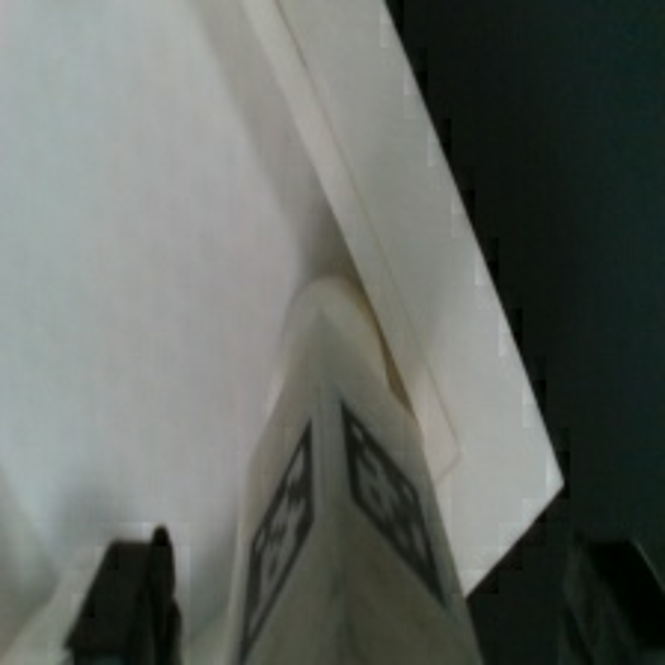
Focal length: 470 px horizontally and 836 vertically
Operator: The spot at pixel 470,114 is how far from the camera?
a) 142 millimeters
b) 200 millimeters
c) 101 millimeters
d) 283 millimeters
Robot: a)
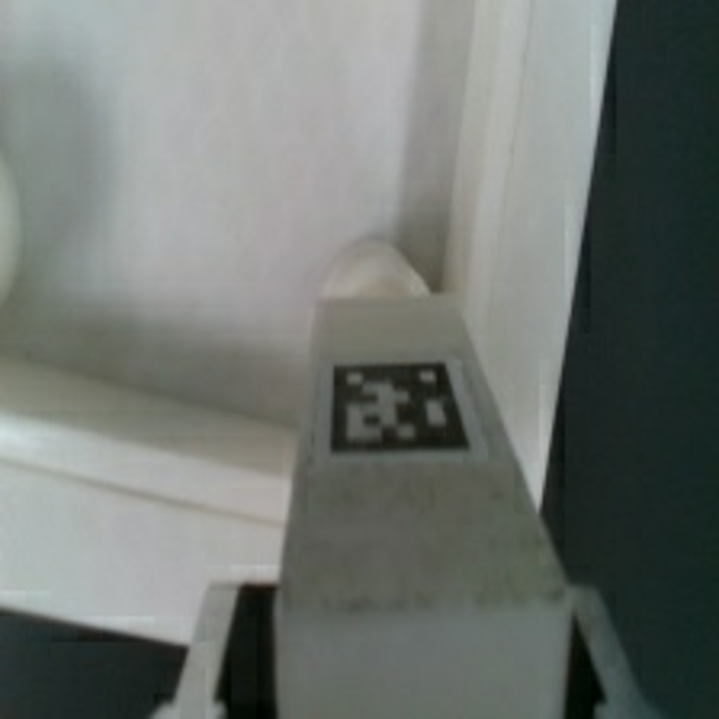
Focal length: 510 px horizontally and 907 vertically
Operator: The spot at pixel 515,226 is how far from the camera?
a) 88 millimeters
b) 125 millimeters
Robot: b)
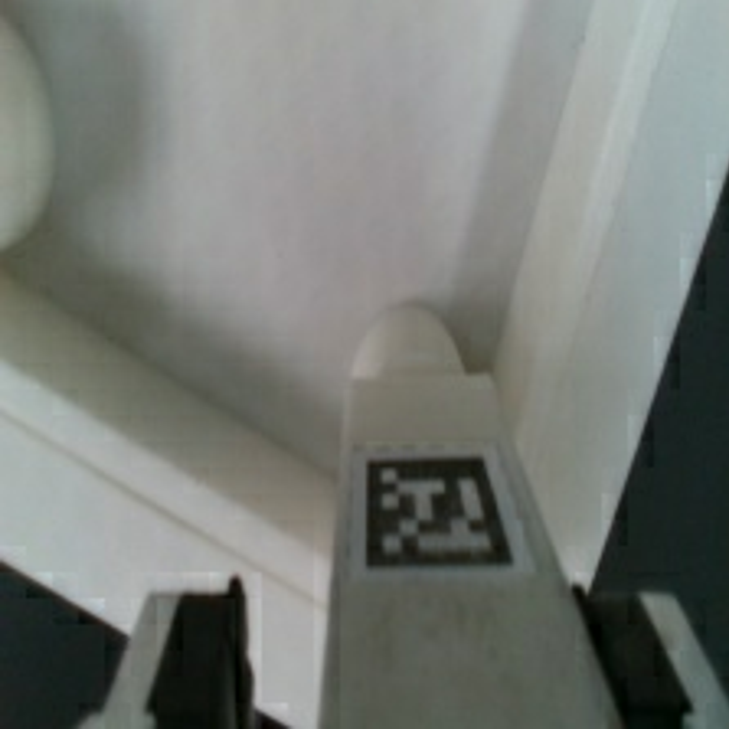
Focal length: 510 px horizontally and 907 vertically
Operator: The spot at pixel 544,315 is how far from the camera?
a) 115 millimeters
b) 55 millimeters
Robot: a)
